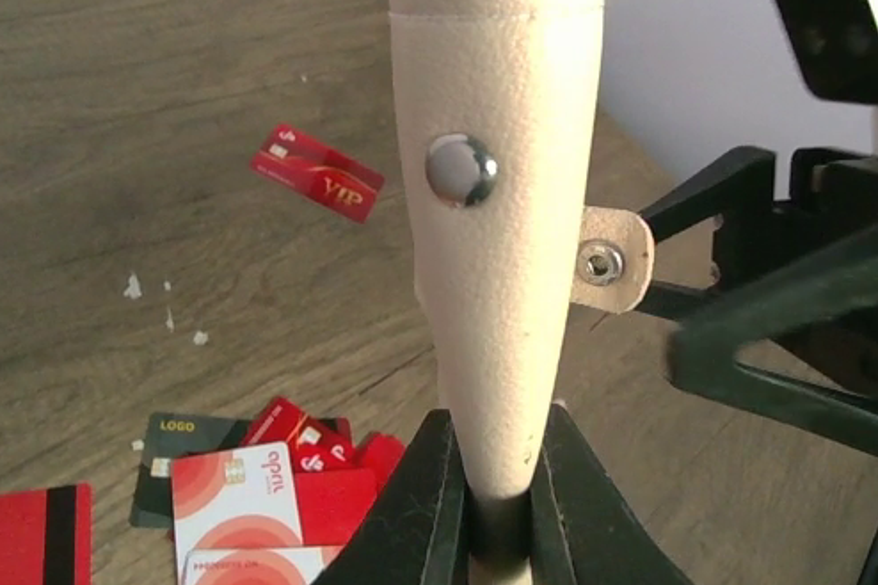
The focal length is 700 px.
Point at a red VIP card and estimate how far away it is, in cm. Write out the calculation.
Position in the image: (292, 157)
Edges: (264, 144), (374, 201)
Apparent size = √((374 - 264)² + (201 - 144)²) = 124 px
Actual size ≈ 8.6 cm
Depth = focal length · actual size / apparent size = 700 · 8.6 / 124 = 48.5 cm
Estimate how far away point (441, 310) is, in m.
0.065
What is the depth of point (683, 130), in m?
0.738
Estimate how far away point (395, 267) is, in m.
0.467
